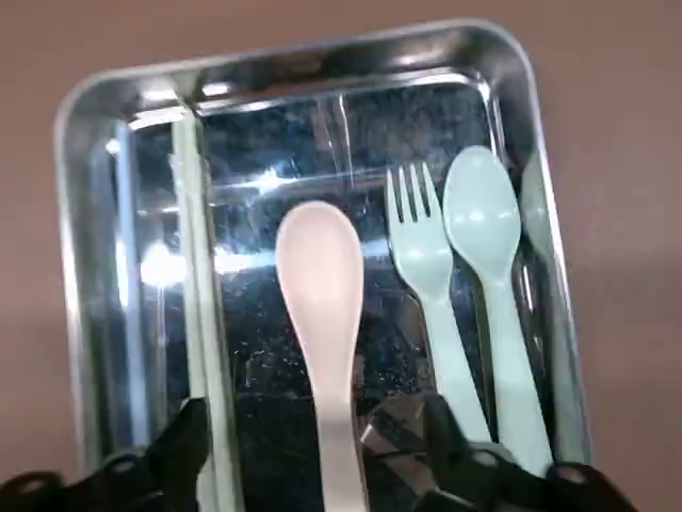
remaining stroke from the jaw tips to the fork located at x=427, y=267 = 0.027m
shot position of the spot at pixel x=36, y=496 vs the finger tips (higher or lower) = lower
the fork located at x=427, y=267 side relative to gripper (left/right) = right
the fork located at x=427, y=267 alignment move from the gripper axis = right by 0.045m, then up by 0.048m
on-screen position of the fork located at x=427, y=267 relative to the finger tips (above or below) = above
